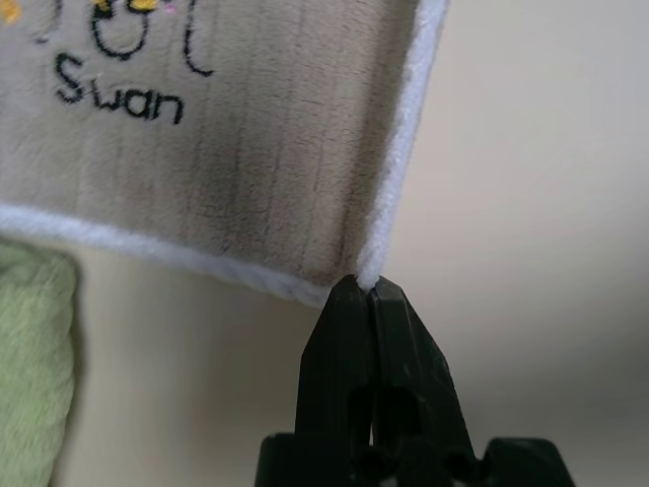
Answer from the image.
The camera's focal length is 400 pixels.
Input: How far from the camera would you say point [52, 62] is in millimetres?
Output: 117 millimeters
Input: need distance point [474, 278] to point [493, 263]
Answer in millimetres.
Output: 9 millimeters
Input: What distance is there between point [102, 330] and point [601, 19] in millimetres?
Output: 199 millimeters
